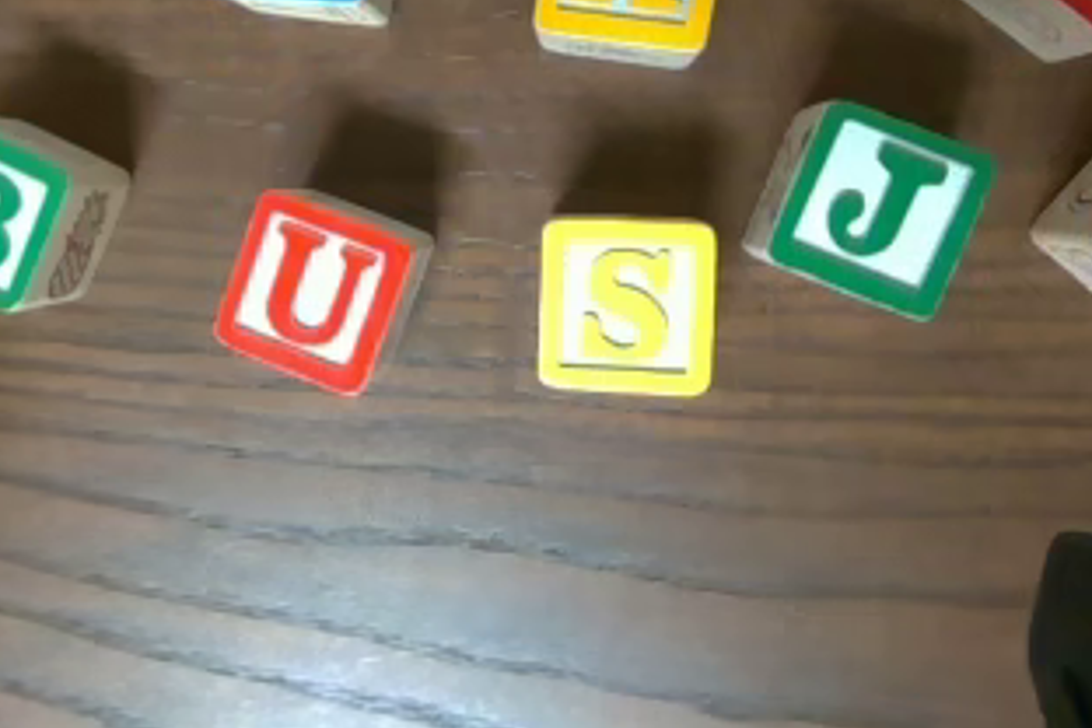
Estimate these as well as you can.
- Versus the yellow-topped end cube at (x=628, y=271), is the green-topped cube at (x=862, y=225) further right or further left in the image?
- Right
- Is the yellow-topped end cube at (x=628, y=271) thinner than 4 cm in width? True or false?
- True
